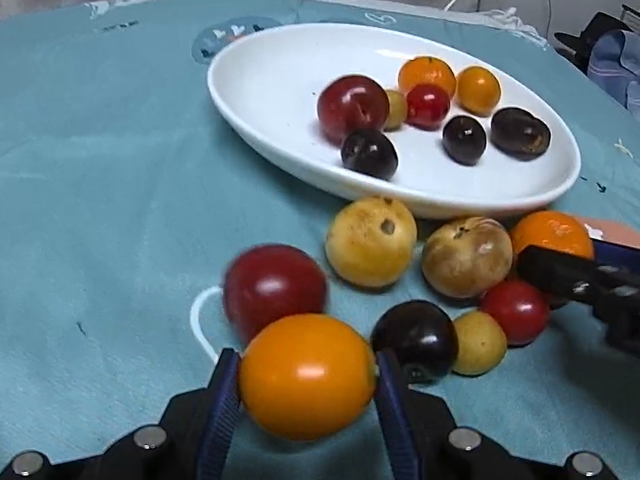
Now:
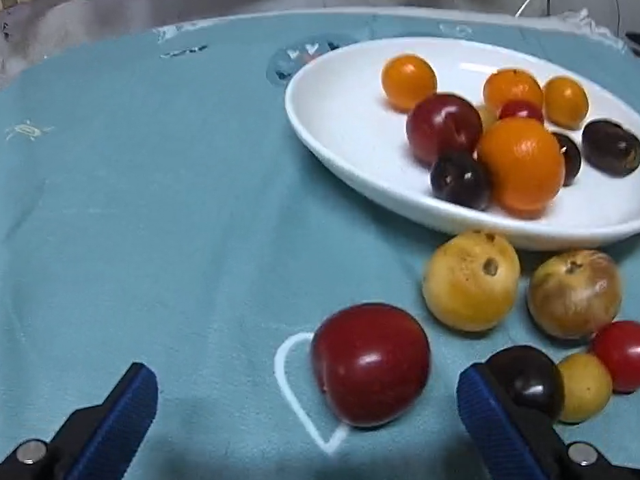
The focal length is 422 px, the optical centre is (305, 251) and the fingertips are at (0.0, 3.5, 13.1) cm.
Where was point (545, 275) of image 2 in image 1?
[435, 239]
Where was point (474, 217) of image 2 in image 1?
[377, 184]
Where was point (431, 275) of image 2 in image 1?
[333, 234]
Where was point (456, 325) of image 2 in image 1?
[357, 281]
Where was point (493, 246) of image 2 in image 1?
[390, 209]
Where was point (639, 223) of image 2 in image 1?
[538, 198]
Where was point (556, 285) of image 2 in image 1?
[442, 248]
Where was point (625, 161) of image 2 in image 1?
[532, 145]
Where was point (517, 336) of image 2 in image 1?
[414, 292]
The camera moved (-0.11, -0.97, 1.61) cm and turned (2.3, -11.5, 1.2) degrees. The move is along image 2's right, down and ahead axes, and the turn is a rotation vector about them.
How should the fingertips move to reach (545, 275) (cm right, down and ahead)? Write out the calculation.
Match in image 1: (435, 239)
Lens distortion: too large to triangulate
Depth by eye ~ 14.6 cm
Right of the camera ~ 9.4 cm
Down from the camera ~ 0.9 cm
Offset = (right, down, depth) - fingertips = (9.4, 0.9, 14.6) - (0.0, 3.5, 13.1) = (9.4, -2.6, 1.5) cm
Between the fingers? no
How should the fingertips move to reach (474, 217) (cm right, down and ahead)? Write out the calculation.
Match in image 1: (377, 184)
Lens distortion: small
Corrected for the turn = (377, 184) rotated by (-2.3, 11.5, -1.2) degrees = (466, 196)
Shift in y = 196 - 217 = -21 px
Pixels from centre = 196 - 251 = -55 px
Depth = (focal length * move down - pixels from centre * move ahead) / shift = (422 * (-0.97) - (-55) * 1.61) / (-21) = (-409.34 - (-88.55)) / (-21) = -320.79 / (-21) = 15.3 cm
Right of the camera ~ 6.5 cm
Down from the camera ~ -1.3 cm
Offset = (right, down, depth) - fingertips = (6.5, -1.3, 15.3) - (0.0, 3.5, 13.1) = (6.5, -4.8, 2.2) cm
Between the fingers? no
